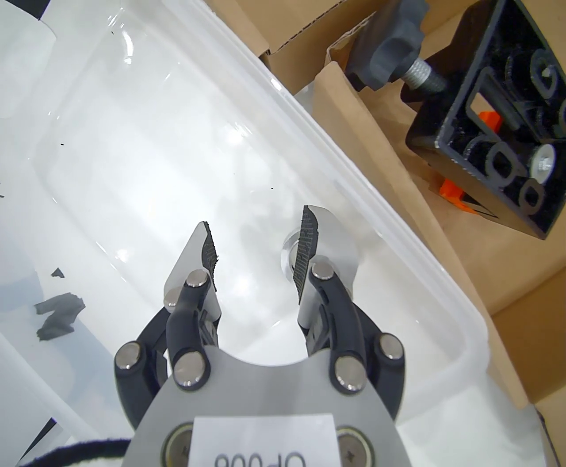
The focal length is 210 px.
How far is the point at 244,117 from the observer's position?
0.151 metres

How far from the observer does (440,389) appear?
0.175 metres

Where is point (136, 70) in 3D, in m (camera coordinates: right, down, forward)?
(-0.106, -0.119, 0.154)

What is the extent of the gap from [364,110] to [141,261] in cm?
20.5

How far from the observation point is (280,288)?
175 millimetres

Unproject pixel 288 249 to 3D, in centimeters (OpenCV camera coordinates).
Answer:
(0.9, 1.9, 16.7)

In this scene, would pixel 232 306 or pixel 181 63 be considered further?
pixel 232 306

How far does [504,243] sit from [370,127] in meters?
0.152

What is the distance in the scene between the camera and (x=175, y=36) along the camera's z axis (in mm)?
145

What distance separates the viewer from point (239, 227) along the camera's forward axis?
16.9 centimetres

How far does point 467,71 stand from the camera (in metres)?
0.062

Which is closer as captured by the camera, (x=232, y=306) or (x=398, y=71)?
(x=398, y=71)

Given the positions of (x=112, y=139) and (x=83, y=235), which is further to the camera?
(x=83, y=235)

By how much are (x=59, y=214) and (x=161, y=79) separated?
0.528 ft

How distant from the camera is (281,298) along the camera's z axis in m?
0.177

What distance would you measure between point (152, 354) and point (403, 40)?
129mm

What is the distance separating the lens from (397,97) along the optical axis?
134mm

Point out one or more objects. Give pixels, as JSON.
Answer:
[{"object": "clear plastic bin", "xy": [310, 128]}]
